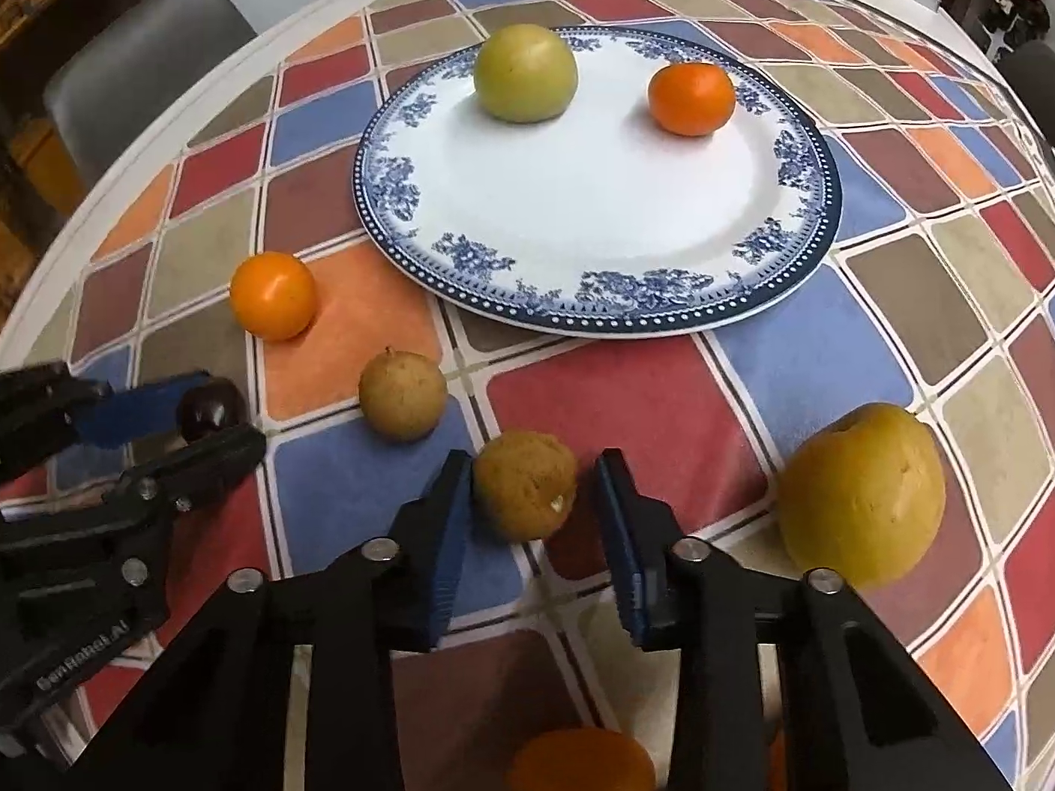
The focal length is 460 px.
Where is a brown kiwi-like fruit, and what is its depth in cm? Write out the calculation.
Location: (525, 491)
Edges: (475, 486), (576, 486)
Apparent span = 576 − 475 = 101 px
Actual span ≈ 2.5 cm
Depth = focal length × actual span / apparent span = 460 × 2.5 / 101 = 11.4 cm
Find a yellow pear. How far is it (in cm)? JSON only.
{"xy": [861, 491], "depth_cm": 8.0}
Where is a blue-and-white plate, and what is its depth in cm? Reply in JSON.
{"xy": [677, 302], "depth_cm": 13.9}
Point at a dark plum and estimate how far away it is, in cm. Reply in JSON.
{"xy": [210, 408], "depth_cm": 12.2}
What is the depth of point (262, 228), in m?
0.189
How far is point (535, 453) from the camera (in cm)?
10.9
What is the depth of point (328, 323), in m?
0.159
